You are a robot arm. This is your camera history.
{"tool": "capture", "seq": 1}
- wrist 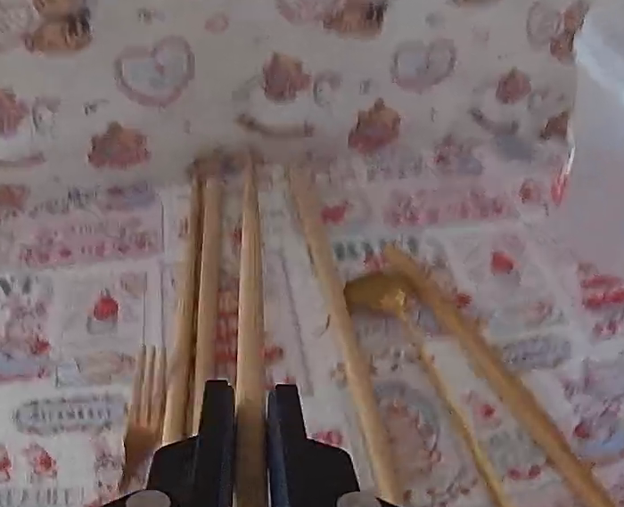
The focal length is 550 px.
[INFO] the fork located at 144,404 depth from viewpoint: 18.6 cm
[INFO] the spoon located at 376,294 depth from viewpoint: 22.7 cm
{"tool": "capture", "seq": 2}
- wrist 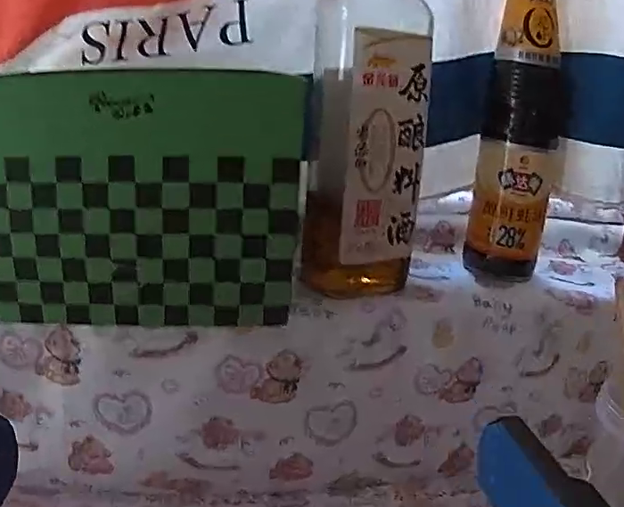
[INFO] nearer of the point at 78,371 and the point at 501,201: the point at 78,371
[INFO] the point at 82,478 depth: 31.5 cm
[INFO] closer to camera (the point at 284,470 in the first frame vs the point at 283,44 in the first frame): the point at 284,470 in the first frame
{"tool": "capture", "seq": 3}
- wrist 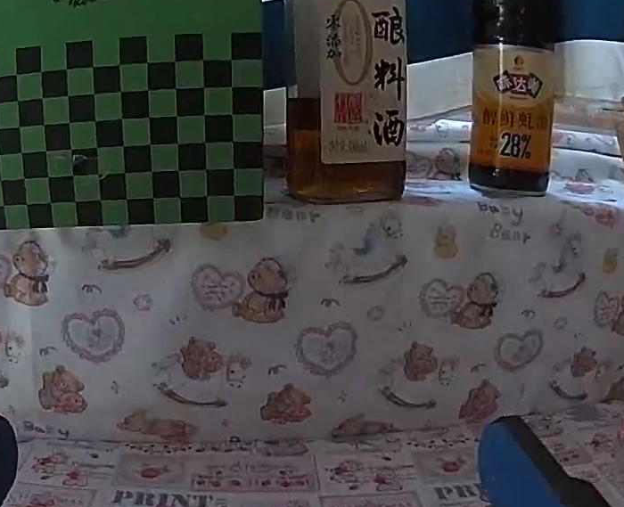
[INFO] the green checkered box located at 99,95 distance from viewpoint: 23.8 cm
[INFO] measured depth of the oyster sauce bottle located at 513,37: 32.7 cm
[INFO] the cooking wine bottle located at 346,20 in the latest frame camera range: 28.3 cm
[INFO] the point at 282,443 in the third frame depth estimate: 32.2 cm
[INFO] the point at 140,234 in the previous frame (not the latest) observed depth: 26.1 cm
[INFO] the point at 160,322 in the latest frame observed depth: 28.9 cm
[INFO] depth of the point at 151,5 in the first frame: 20.4 cm
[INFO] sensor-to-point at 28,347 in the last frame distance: 28.1 cm
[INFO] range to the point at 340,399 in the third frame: 32.0 cm
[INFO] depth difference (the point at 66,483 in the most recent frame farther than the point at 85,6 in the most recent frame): 4.3 cm
